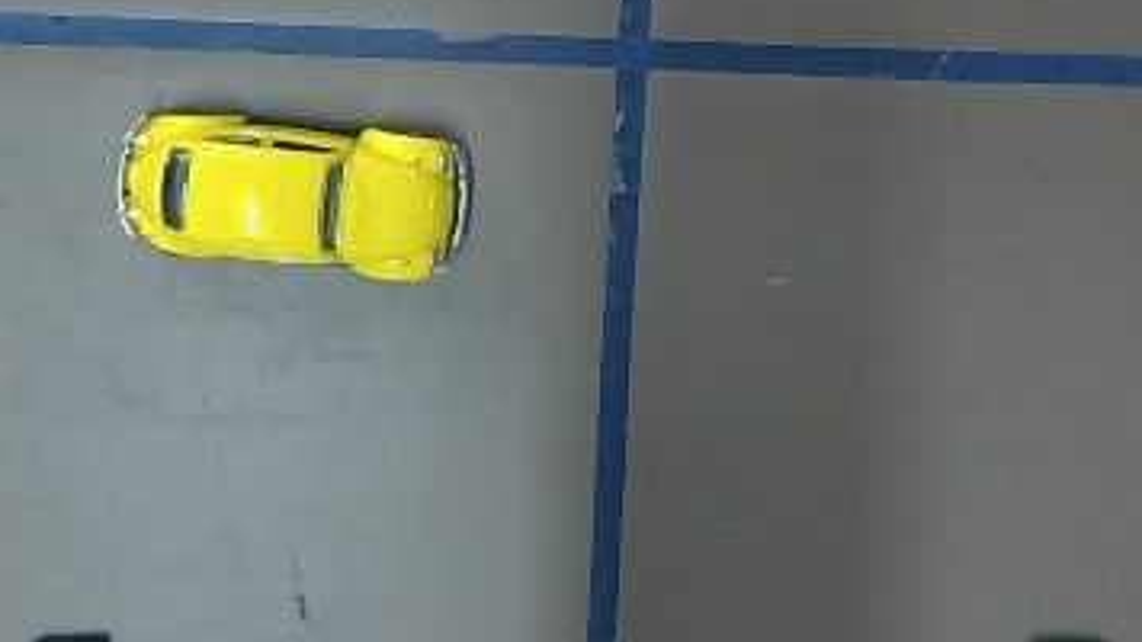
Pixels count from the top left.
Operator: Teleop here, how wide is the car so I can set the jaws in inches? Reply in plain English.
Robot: The car has a width of 1.7 in.
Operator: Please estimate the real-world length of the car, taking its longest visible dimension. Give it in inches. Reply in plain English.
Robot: The actual length of the car is close to 4.4 in.
